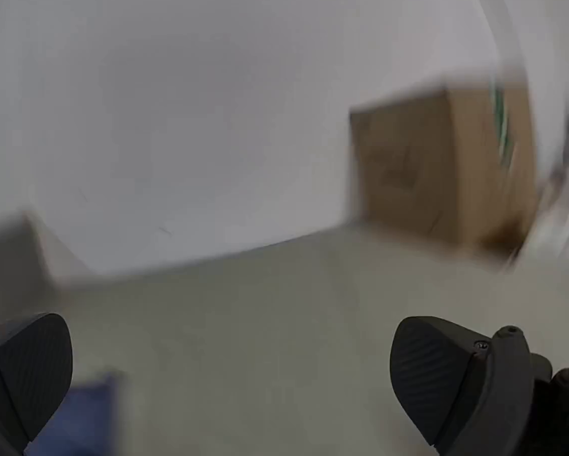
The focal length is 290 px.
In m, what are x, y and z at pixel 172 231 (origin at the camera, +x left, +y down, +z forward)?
(0.465, 0.022, 1.137)

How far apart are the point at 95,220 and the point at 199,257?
0.479 meters

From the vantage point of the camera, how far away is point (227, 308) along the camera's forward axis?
723 mm

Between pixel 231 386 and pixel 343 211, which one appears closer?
pixel 231 386

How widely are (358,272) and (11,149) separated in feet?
4.822

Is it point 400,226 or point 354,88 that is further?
point 354,88

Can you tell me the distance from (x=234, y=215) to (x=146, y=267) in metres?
0.423

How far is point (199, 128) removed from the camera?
3.478ft

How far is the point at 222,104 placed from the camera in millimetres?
1062

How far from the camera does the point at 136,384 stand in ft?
1.481

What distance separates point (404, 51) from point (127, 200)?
1537 millimetres

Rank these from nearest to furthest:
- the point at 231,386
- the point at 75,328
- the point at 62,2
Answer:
the point at 231,386 → the point at 75,328 → the point at 62,2

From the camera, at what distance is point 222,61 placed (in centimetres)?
101.1

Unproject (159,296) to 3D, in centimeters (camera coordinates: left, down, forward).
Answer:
(36.9, 22.0, 80.0)

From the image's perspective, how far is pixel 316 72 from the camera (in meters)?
1.137

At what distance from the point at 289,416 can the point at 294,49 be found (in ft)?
4.161

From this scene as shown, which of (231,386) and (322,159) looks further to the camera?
(322,159)

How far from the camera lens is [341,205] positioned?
1.338 m

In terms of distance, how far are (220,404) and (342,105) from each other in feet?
3.997

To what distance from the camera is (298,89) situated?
1.137 m

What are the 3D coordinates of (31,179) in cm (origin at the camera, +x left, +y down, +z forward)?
(108.0, -16.8, 88.6)

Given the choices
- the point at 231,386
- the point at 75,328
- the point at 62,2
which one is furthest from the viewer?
the point at 62,2

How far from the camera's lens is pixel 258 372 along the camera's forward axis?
0.502 m
